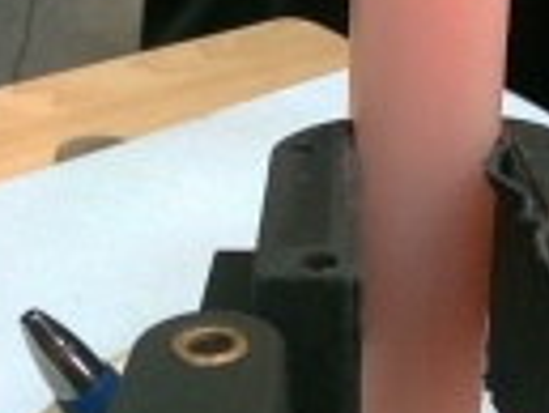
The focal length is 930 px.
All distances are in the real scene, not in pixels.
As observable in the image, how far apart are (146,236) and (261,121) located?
4.88 inches

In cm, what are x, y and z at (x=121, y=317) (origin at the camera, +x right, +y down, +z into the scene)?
(-5.5, 4.0, 34.6)

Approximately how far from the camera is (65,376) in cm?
15.8

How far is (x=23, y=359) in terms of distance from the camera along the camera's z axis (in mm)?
319

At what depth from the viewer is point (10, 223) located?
0.38 meters

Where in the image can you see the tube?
(427,189)

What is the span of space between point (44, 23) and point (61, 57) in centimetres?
14.7

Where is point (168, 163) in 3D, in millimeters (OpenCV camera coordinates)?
(-49, -20, 437)

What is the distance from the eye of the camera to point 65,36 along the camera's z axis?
193.5cm

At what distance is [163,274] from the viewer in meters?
0.37

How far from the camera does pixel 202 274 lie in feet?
1.23

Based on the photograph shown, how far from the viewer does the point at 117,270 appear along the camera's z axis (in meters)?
0.37

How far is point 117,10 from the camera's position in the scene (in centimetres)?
208.6
